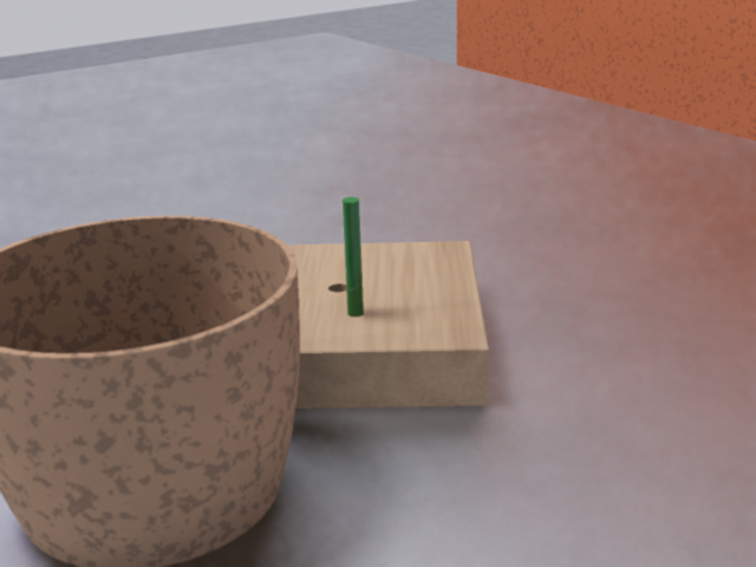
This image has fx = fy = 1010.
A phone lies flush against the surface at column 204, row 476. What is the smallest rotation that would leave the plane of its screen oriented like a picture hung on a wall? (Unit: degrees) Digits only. 9
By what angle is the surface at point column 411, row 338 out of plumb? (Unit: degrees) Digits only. 90
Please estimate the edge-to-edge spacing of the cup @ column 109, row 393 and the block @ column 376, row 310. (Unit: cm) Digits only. 0.9
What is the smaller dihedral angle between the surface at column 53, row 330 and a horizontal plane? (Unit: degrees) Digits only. 83
